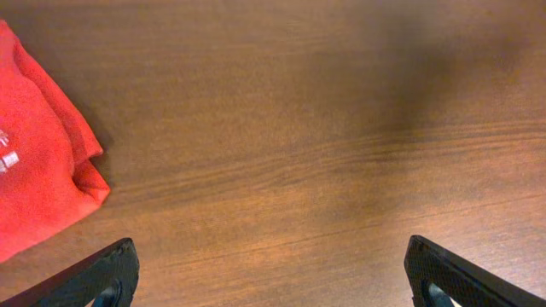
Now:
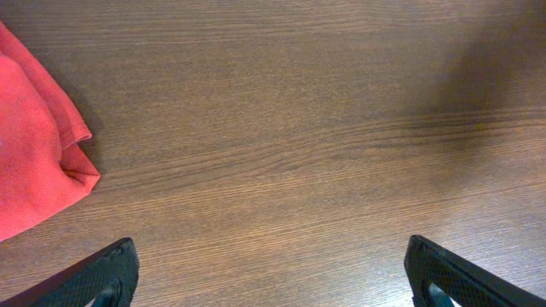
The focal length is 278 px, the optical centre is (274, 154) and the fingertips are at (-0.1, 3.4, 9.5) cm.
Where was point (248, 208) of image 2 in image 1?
[251, 221]
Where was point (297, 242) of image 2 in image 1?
[300, 255]
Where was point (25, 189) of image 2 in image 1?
[39, 203]
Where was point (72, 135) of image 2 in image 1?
[84, 150]
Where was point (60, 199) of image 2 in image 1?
[72, 212]
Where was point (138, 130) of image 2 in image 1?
[147, 145]
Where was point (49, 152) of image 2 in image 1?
[63, 166]
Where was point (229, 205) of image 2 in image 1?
[234, 218]
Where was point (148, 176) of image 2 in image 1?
[155, 189]
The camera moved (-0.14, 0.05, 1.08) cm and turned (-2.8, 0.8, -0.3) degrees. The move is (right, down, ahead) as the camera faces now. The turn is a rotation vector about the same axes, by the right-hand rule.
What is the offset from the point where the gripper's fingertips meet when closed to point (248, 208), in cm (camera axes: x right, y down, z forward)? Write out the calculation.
Match in image 1: (251, 221)
Lens distortion: small
Corrected for the turn = (251, 221) rotated by (2.8, -0.8, 0.3) degrees = (247, 207)
Shift in x = 247 - 248 = -1 px, too small to triangulate
Depth by eye ~ 28.4 cm
Right of the camera = (x - centre x) * depth / focal length = (248 - 274) * 28.4 / 278 = -2.7 cm
Down from the camera = (y - centre y) * depth / focal length = (208 - 154) * 28.4 / 278 = 5.5 cm
Offset = (right, down, depth) - fingertips = (-2.7, 5.5, 28.4) - (-0.1, 3.4, 9.5) = (-2.6, 2.1, 18.9) cm
Between the fingers? no
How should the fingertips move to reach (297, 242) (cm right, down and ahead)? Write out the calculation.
Match in image 1: (300, 255)
Lens distortion: small
Corrected for the turn = (300, 255) rotated by (2.8, -0.8, 0.3) degrees = (295, 240)
Shift in x = 295 - 297 = -2 px, too small to triangulate
Depth by eye ~ 28.2 cm
Right of the camera = (x - centre x) * depth / focal length = (297 - 274) * 28.2 / 278 = 2.3 cm
Down from the camera = (y - centre y) * depth / focal length = (242 - 154) * 28.2 / 278 = 8.9 cm
Offset = (right, down, depth) - fingertips = (2.3, 8.9, 28.2) - (-0.1, 3.4, 9.5) = (2.4, 5.5, 18.7) cm
Between the fingers? no
